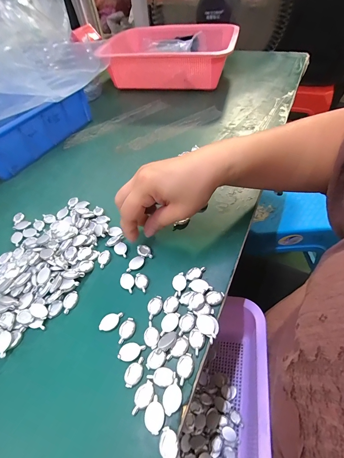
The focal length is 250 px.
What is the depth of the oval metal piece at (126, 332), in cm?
22.8
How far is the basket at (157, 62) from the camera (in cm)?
59.0
